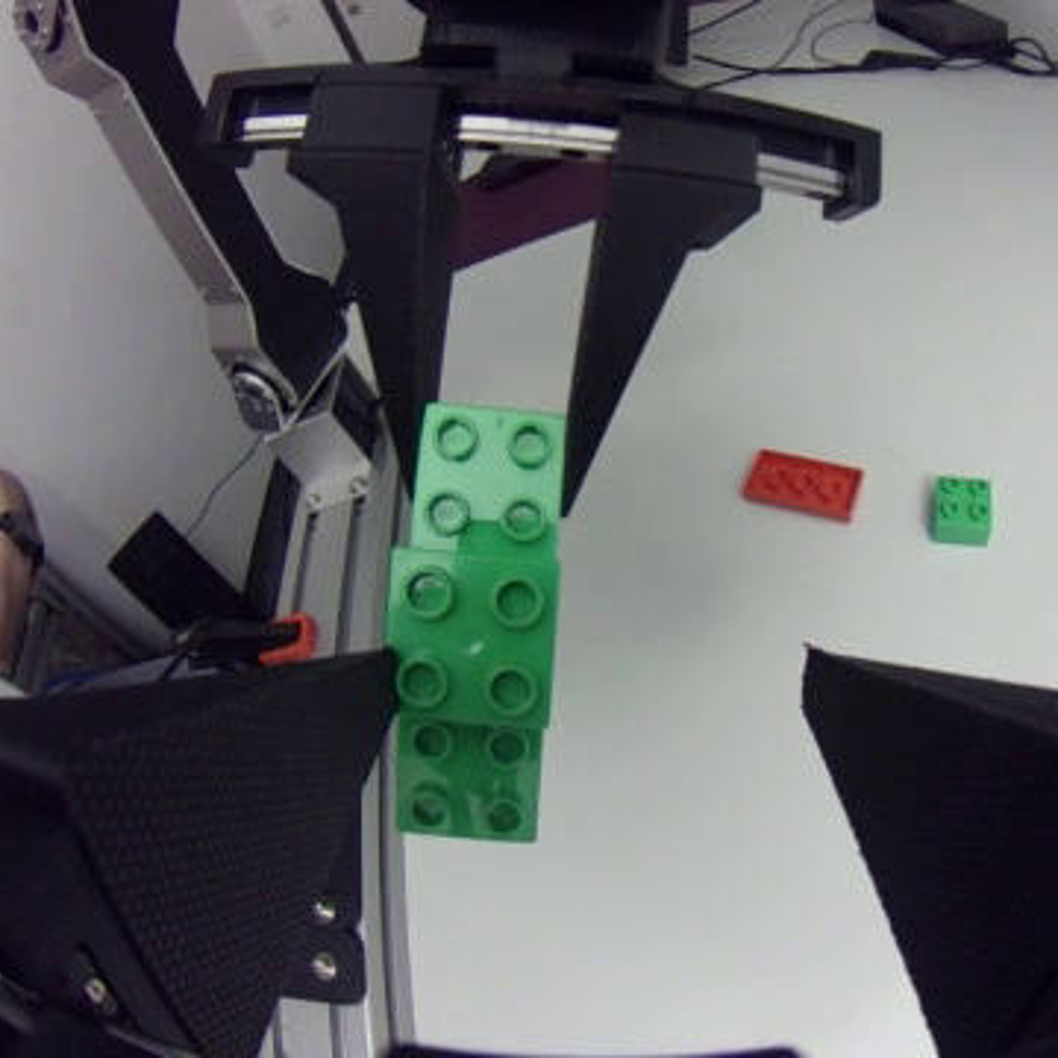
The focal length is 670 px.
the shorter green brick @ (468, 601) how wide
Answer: 3.3 centimetres
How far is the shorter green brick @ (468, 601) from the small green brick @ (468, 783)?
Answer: 4.1 centimetres
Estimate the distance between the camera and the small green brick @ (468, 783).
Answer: 13.1 centimetres
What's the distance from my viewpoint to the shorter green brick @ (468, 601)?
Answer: 12.5 centimetres
